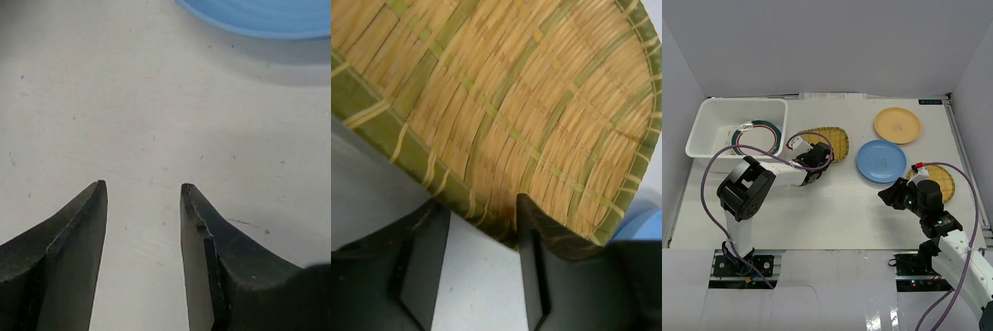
Of the two, the spot at pixel (45, 269) and the spot at pixel (74, 159), the one nearest the camera is the spot at pixel (45, 269).
Of the two, the spot at pixel (221, 259) and the spot at pixel (241, 189), the one nearest the camera is the spot at pixel (221, 259).
Of the two, the spot at pixel (150, 64) and the spot at pixel (319, 248), the one nearest the camera is the spot at pixel (319, 248).
From the viewpoint of this photo, the spot at pixel (235, 83) is 21.2 centimetres away.
